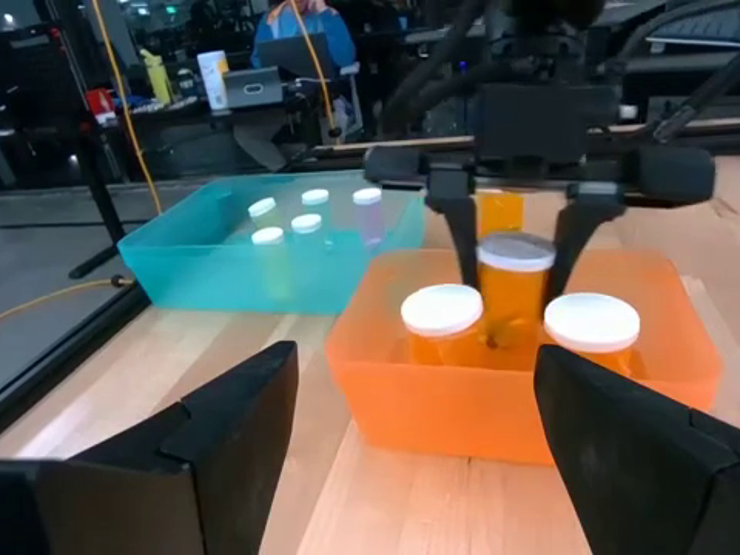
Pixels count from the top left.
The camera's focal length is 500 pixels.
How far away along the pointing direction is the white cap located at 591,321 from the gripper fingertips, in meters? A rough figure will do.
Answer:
0.14
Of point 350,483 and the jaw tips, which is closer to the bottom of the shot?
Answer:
Point 350,483.
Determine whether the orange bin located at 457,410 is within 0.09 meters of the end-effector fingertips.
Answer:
No.
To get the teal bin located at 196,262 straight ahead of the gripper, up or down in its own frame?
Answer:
down
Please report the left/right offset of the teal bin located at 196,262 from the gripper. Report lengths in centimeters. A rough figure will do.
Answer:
left by 16
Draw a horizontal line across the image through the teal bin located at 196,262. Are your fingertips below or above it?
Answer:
Below.
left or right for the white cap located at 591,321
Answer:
right
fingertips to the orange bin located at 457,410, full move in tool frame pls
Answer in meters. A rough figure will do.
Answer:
right by 0.03 / down by 0.10 / forward by 0.13
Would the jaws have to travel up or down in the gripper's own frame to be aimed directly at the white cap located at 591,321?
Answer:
down
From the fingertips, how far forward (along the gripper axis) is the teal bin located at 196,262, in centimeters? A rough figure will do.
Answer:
31
